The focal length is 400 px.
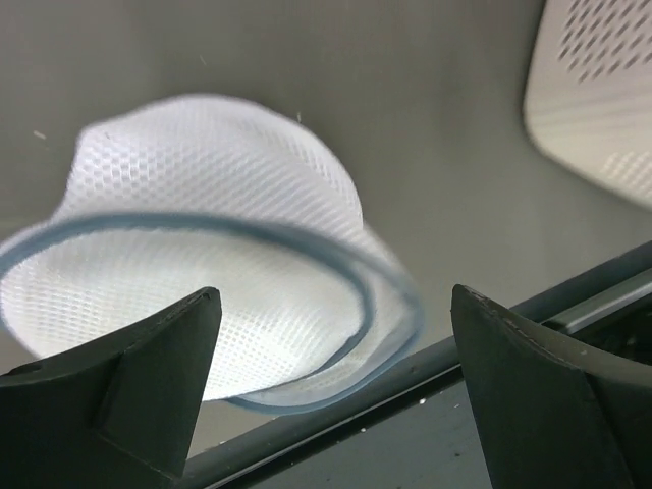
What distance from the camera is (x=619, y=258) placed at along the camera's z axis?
360mm

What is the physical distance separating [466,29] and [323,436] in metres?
0.319

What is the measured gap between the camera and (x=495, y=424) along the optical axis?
10.8cm

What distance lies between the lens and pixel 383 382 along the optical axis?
31.1 cm

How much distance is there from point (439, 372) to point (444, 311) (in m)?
0.053

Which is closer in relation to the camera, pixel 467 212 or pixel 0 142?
pixel 0 142

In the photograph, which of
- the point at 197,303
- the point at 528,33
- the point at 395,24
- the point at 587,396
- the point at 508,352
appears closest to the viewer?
the point at 587,396

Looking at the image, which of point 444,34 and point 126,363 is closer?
point 126,363

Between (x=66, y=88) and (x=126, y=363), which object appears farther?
(x=66, y=88)

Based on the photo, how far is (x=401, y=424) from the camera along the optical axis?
31.5 centimetres

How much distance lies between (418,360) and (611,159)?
0.652 feet

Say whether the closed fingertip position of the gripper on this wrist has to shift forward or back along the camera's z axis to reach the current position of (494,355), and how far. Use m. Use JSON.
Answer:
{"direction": "back", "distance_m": 0.042}

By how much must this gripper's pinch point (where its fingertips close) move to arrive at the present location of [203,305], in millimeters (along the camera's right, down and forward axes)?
(-43, 1, -18)

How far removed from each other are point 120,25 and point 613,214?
0.402 metres

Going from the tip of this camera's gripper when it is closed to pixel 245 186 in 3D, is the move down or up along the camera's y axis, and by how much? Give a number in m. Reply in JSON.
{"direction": "up", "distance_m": 0.043}

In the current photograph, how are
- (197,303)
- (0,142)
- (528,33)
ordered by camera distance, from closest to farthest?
1. (197,303)
2. (0,142)
3. (528,33)

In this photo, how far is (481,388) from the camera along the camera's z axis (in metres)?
0.118

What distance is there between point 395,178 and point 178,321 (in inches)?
8.13

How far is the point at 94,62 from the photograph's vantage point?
0.221 metres

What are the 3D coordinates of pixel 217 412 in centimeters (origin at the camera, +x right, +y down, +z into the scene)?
(-7.9, 11.6, 27.4)

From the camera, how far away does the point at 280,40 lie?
248mm

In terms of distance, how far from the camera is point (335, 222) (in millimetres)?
175

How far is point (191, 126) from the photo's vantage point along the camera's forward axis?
0.567 ft

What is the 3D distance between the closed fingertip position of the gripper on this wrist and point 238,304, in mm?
56

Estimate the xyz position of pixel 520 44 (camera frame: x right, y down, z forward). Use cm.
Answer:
(14.2, -15.1, 29.6)

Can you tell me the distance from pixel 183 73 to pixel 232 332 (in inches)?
6.15

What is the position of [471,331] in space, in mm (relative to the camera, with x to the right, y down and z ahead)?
(45, 28, 127)
